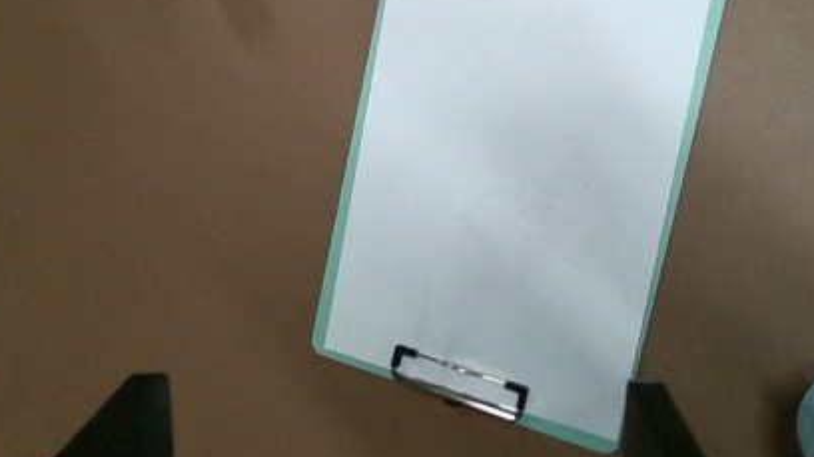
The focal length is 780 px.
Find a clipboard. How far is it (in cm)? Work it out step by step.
Location: (521, 174)
Edges: (351, 145), (672, 216)
Span in pixels = √((672 − 351)² + (216 − 145)²) = 329 px
True span ≈ 22.0 cm
Distance from the camera = focal length × true span / span in pixels = 780 × 22.0 / 329 = 52.2 cm
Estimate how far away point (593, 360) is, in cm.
49.0
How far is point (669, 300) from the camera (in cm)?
47.8
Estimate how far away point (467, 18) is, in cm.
51.3
